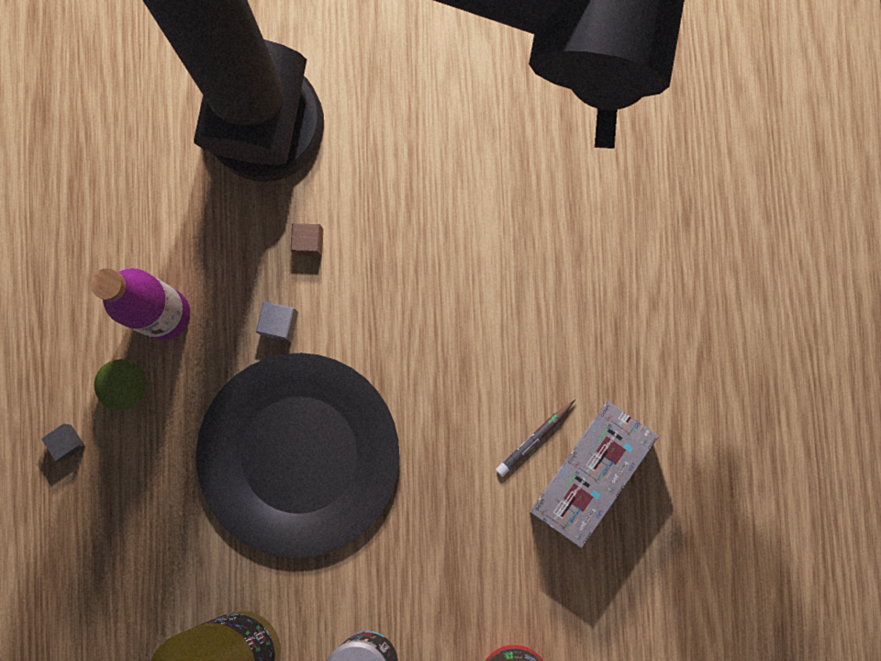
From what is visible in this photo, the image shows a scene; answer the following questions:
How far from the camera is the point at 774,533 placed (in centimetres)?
153.5

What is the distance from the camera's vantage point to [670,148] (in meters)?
1.589

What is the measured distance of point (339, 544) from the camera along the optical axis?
154.3 centimetres

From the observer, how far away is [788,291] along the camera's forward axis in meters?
1.564

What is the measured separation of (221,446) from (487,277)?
1.142 feet

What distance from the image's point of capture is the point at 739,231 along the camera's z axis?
1.575 m

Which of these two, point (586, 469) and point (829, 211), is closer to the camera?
point (586, 469)

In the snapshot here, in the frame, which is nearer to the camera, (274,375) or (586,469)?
(586,469)

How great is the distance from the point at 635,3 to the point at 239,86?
0.481 metres

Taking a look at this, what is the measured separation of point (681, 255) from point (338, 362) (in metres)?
0.397

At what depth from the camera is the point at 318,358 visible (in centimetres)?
156.7

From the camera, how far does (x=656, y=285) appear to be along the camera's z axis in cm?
157.3

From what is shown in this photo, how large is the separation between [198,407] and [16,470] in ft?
0.705

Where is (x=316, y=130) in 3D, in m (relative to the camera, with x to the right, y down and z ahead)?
(-0.138, -0.221, 1.578)

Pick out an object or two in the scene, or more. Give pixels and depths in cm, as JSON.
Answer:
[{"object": "marker", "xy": [532, 441], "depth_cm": 154.8}, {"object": "plate", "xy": [297, 455], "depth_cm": 156.7}]

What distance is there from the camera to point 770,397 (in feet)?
5.092

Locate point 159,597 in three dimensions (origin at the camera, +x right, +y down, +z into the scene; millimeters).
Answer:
(-309, 293, 1561)
